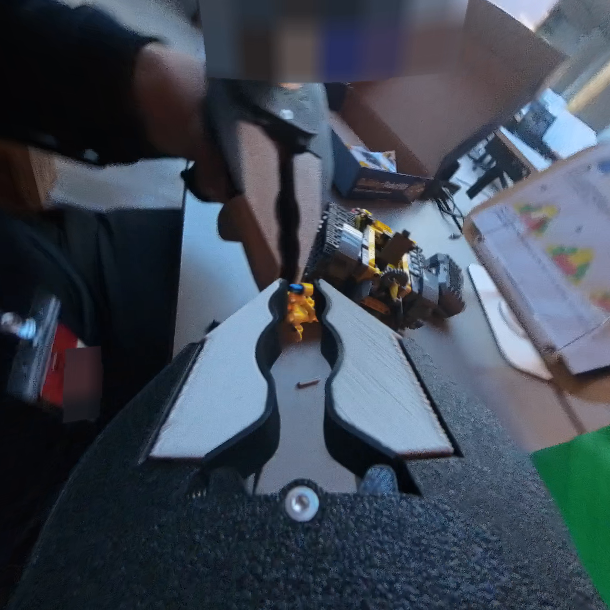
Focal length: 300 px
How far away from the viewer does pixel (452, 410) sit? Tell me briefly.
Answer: Pixel (452, 410) lies at roughly 0.072 metres from the camera.
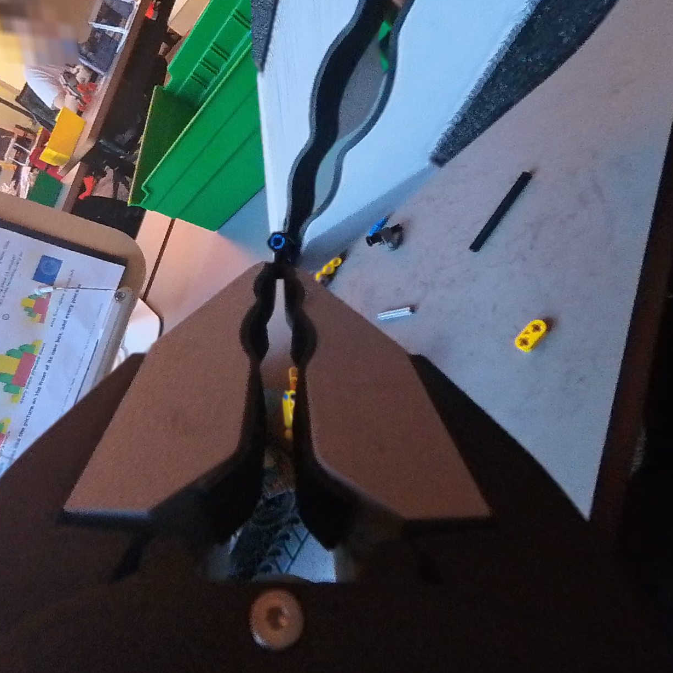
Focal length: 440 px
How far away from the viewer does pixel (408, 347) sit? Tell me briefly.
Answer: Pixel (408, 347) lies at roughly 0.262 metres from the camera.
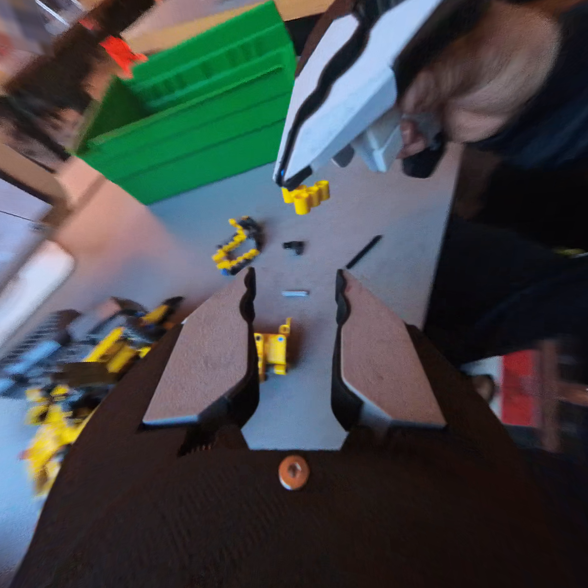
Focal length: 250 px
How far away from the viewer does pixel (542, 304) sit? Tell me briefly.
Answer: Pixel (542, 304) lies at roughly 0.217 metres from the camera.
